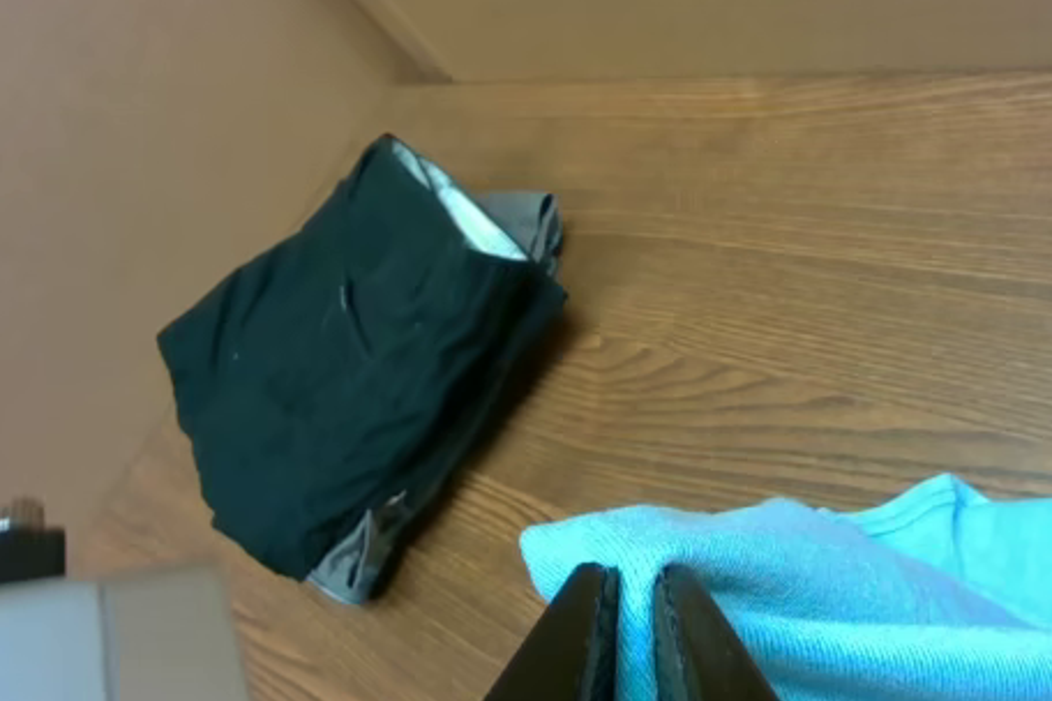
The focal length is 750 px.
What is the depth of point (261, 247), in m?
0.798
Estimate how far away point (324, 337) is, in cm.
51.9
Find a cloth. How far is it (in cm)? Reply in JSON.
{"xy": [342, 356], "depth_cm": 49.9}
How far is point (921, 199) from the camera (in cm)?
47.9
